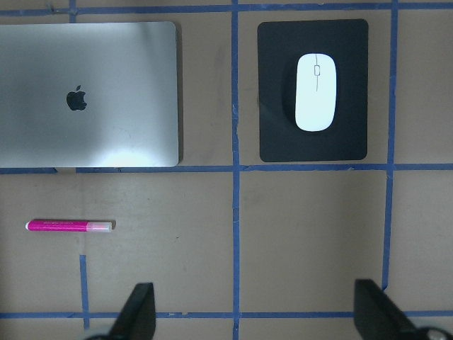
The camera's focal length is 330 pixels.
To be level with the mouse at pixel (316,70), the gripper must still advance 0.338 meters.
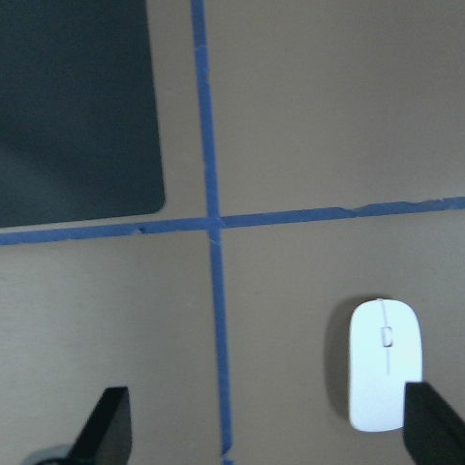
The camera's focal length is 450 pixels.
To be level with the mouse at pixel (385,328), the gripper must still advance 0.206 meters.
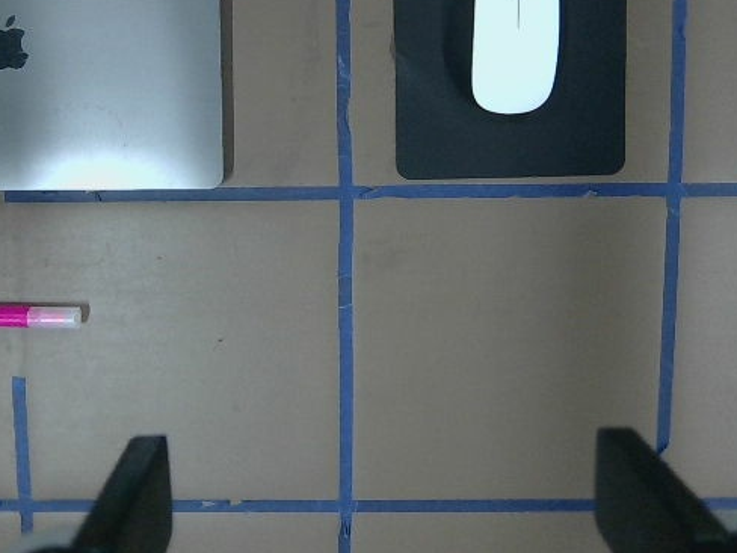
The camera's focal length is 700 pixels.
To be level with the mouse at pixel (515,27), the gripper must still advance 0.336 meters.
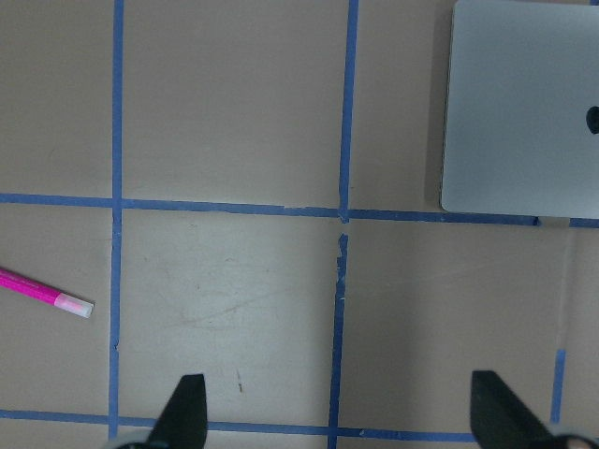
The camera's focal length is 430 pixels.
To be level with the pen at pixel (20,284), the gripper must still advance 0.293 meters.
